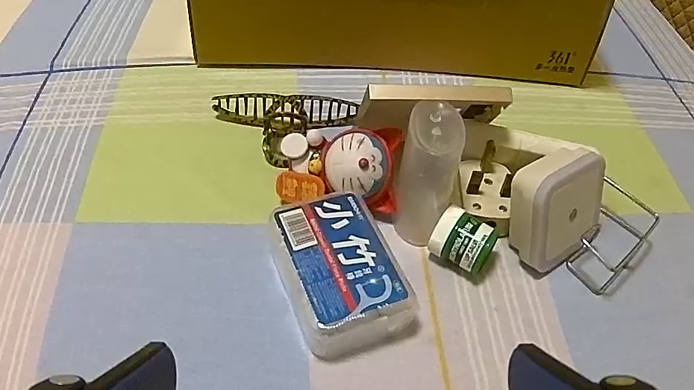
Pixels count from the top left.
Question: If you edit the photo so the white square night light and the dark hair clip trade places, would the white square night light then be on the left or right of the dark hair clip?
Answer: left

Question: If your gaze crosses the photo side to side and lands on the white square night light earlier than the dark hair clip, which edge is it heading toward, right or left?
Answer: left

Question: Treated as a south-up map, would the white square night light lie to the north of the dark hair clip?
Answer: yes

